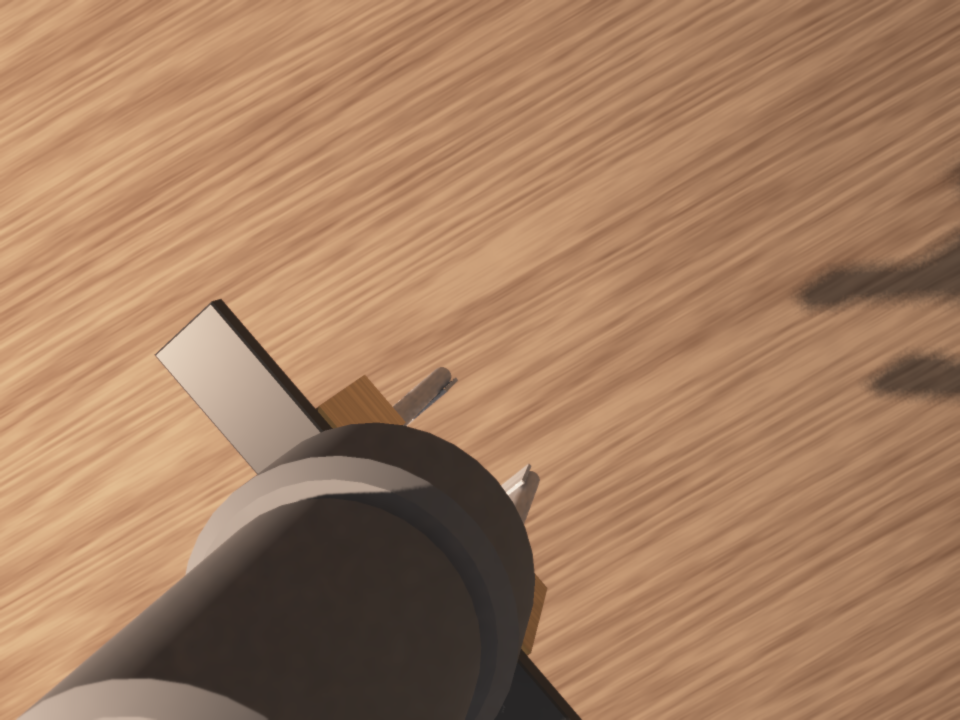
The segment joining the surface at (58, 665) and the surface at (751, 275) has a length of 43.2 cm.
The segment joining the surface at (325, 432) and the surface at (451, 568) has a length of 4.8 cm.
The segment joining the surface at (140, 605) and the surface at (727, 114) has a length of 41.3 cm.
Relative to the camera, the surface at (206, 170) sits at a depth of 56.4 cm.
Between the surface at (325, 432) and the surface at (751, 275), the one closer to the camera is the surface at (325, 432).
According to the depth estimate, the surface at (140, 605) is 57.2 cm from the camera.
